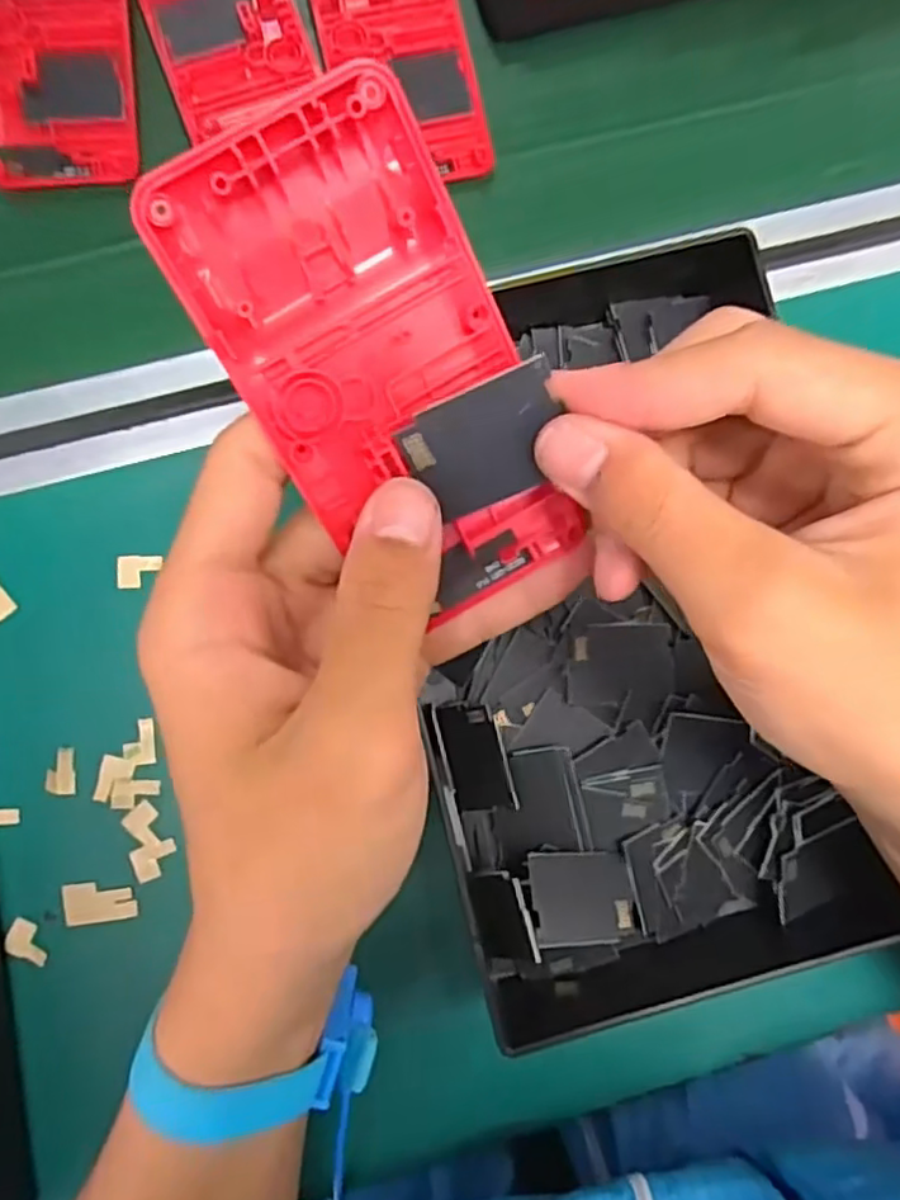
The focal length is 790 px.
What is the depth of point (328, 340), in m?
0.180
